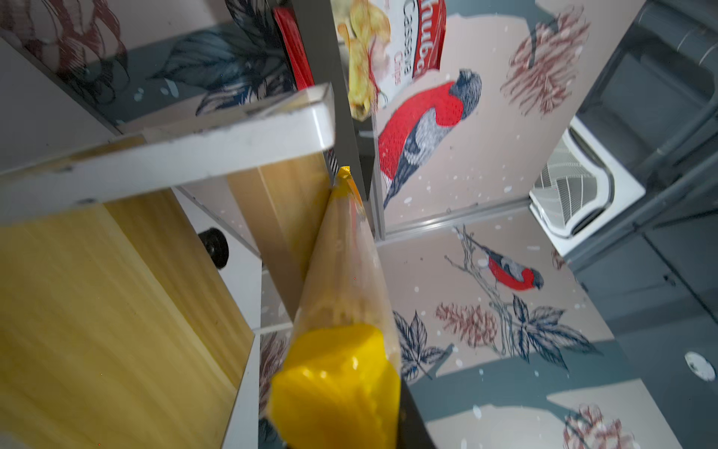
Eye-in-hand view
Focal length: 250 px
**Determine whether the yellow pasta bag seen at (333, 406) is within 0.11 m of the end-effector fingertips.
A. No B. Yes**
B

